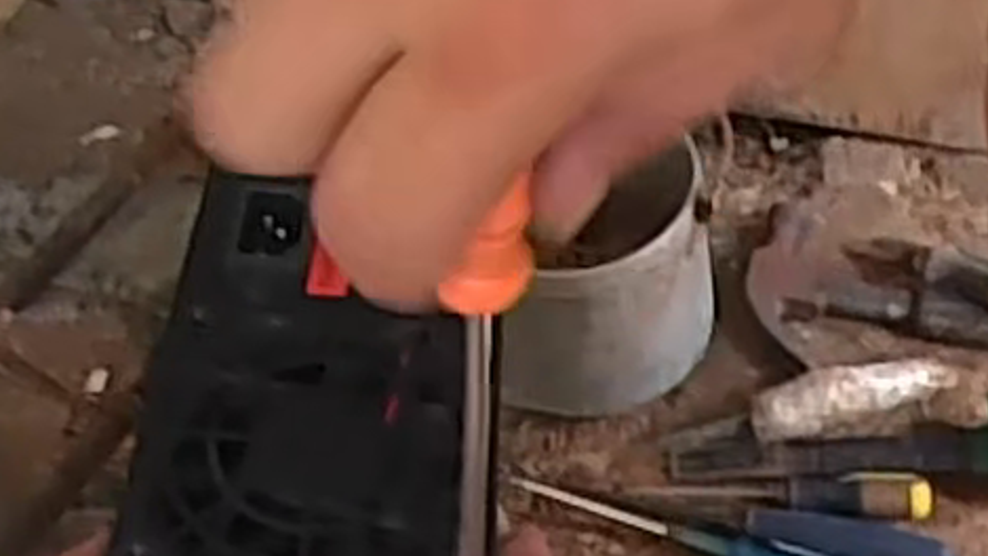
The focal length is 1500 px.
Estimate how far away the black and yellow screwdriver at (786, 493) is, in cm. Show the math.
Edge pixels: (631, 491), (933, 515)
True span across the view ≈ 17.6 cm
Span in the image = √((933 − 631)² + (515 − 491)²) = 303 px
Depth = focal length × true span / span in the image = 1500 × 17.6 / 303 = 87.1 cm
